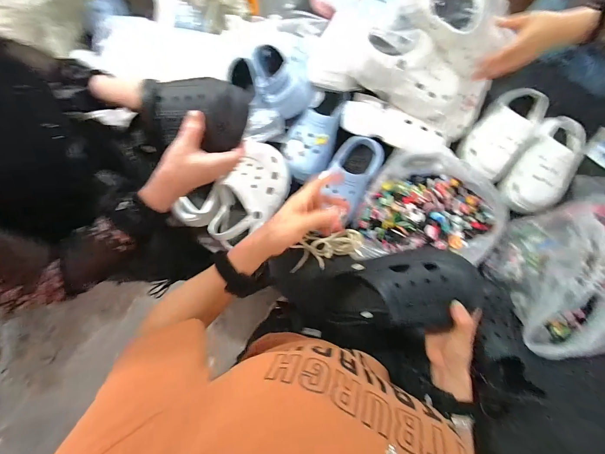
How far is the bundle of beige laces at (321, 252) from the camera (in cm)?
59.8
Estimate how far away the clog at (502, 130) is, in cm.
64.3
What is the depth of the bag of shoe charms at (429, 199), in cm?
56.9
